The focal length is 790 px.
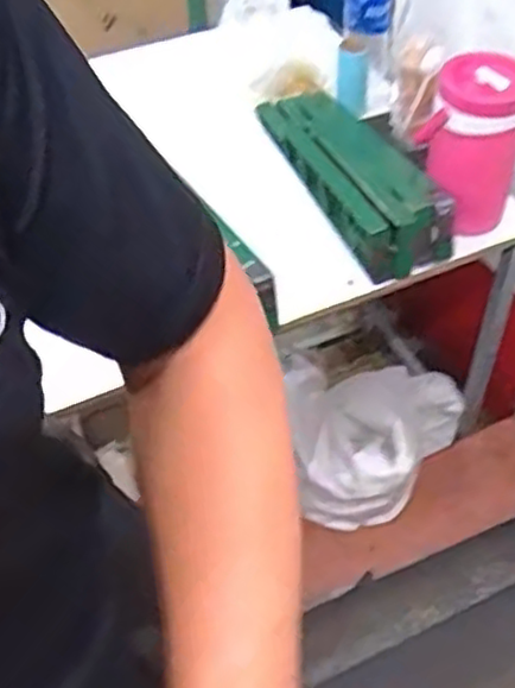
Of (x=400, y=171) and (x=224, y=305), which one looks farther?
(x=400, y=171)

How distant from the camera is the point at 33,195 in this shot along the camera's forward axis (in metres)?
0.283

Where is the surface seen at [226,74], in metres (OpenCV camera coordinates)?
(-0.057, -0.504, 1.481)

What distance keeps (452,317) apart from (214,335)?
148.5cm

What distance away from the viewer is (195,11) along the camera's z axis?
2540 millimetres

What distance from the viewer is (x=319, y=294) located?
1255 millimetres

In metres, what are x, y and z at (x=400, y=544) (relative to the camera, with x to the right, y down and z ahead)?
(0.300, 0.419, 1.635)

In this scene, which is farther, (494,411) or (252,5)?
(494,411)

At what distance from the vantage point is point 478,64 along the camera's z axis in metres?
1.150

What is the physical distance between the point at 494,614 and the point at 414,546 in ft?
0.675

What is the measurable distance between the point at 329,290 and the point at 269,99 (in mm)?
449

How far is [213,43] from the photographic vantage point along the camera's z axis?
1.473 metres

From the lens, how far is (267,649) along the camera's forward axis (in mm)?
354

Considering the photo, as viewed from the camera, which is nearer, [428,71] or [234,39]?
[428,71]

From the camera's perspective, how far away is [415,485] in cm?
171.4

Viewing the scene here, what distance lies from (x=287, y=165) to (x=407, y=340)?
2.134 ft

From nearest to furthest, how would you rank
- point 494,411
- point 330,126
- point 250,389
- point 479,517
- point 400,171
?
point 250,389 → point 400,171 → point 330,126 → point 479,517 → point 494,411

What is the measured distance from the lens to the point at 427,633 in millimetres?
1511

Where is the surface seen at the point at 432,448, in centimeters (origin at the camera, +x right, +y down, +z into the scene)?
(38.9, 23.2, 173.0)

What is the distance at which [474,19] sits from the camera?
142.6cm

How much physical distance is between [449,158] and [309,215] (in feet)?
0.842

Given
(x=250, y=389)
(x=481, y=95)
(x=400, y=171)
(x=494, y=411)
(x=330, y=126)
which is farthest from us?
(x=494, y=411)

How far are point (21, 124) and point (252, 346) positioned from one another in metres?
0.172
